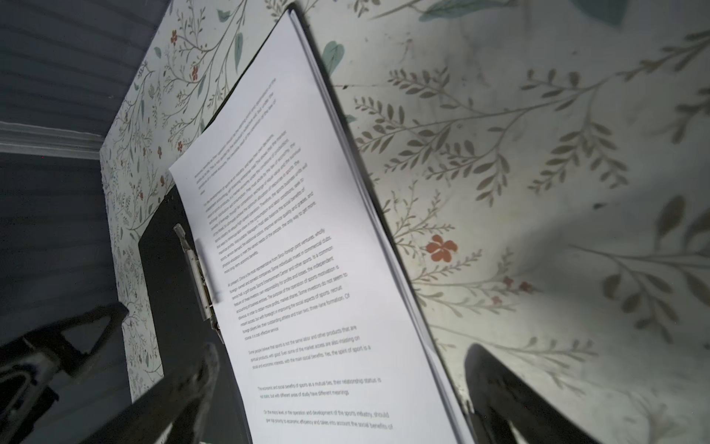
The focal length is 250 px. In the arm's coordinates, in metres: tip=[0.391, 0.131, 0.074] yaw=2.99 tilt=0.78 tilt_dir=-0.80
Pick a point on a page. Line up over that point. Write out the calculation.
Page: pixel (334, 375)
Going straight down, the gripper lands at: (406, 306)
Gap right in the image ≈ -0.058 m
Gap up in the image ≈ -0.063 m
Image right, in the arm's axes = (cos(yaw), sin(yaw)) = (cos(2.99), sin(2.99)) = (-0.989, 0.151)
Image up, in the arm's axes = (-sin(yaw), cos(yaw)) = (-0.151, -0.989)
Move = gap right × image right + gap up × image up = -0.058 × (-0.989, 0.151) + (-0.063) × (-0.151, -0.989) = (0.067, 0.054) m
Goal = tip + move = (0.391, 0.131) + (0.067, 0.054) = (0.458, 0.185) m
Length of the move = √(0.067² + 0.054²) = 0.086 m
Lined up before moving (within 0.02 m)? 0.086 ≥ 0.02, so no
